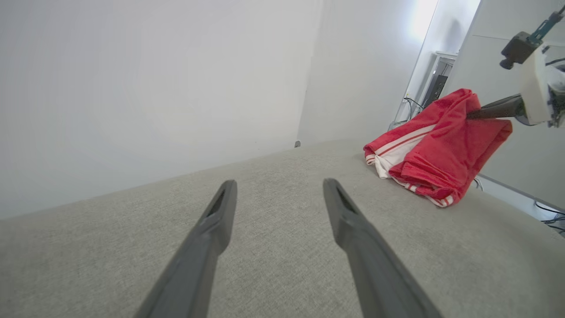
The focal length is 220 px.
(1) Not the pixel distance, the real one: how far is the spot at pixel (413, 240) from the spot at pixel (259, 90)? Tell me briefly.
Solution: Somewhere around 17.5 in.
(2) What's the distance to the spot at pixel (135, 286) from the camera position? Tell me briefly.
Solution: Roughly 6.1 in.
(3) The spot at pixel (434, 223) vs the spot at pixel (499, 212): is the first one nearer the camera?
Solution: yes
(4) Looking at this photo, what's the depth of the spot at pixel (169, 213)? Tell me briefly.
Solution: 9.1 in.
(5) Depth reading at the spot at pixel (90, 166)? Tell me briefly.
Solution: Around 13.6 in.
